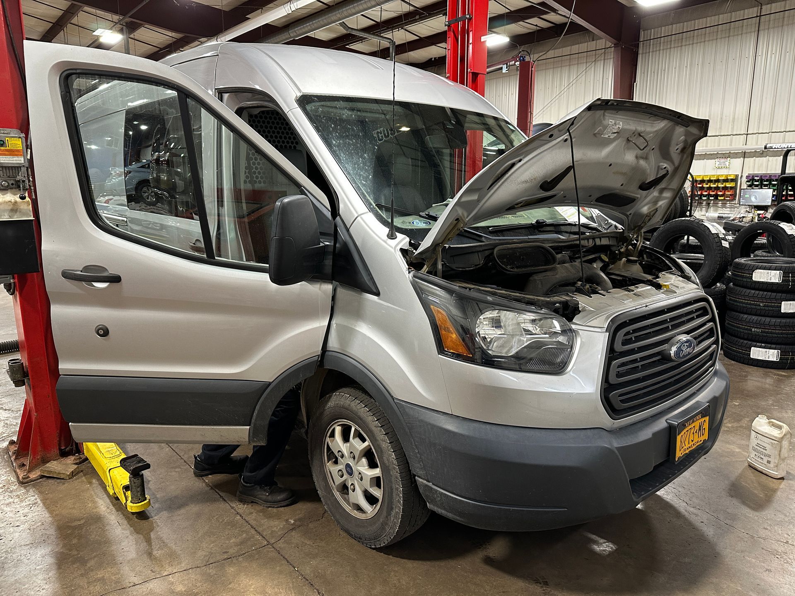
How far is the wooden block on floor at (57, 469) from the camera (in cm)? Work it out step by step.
Edge pixels: (42, 466), (78, 472)
Real size ~ 18.8 cm
Apparent size = sqrt((78 - 42)**2 + (472 - 466)**2) = 36 px
Focal length ~ 550 px
Depth = focal length * real size / apparent size = 550 * 18.8 / 36 = 287.2 cm
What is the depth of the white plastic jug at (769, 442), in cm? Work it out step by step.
Edge pixels: (773, 419), (764, 474)
Real size ~ 28.8 cm
Apparent size = sqrt((773 - 764)**2 + (474 - 419)**2) = 56 px
Depth = focal length * real size / apparent size = 550 * 28.8 / 56 = 282.9 cm
